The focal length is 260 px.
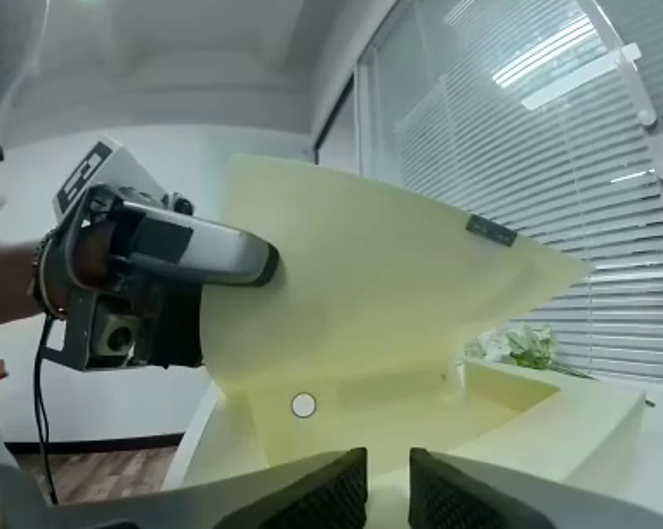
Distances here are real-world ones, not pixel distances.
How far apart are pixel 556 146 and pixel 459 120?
1.165ft

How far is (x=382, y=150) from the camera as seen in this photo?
1.16 meters

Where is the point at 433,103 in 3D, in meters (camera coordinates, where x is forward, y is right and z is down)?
(0.832, 0.325, -0.583)

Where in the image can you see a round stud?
(302, 406)

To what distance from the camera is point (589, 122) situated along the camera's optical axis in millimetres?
340

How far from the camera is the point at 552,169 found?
423 mm

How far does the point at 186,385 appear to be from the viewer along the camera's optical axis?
1759 mm

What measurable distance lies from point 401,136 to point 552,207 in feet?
2.39

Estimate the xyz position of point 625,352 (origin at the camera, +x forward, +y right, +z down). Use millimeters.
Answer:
(248, 487, 126)

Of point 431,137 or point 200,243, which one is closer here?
point 200,243

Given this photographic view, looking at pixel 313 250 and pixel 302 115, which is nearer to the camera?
pixel 313 250

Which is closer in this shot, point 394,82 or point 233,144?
point 394,82

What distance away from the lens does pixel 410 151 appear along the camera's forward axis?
95.1 cm

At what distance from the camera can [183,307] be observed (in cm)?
16.6

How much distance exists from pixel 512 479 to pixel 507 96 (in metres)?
0.80

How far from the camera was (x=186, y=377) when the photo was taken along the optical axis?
177.4 cm

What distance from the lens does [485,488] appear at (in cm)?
5.2

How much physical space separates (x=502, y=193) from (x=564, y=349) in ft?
1.29
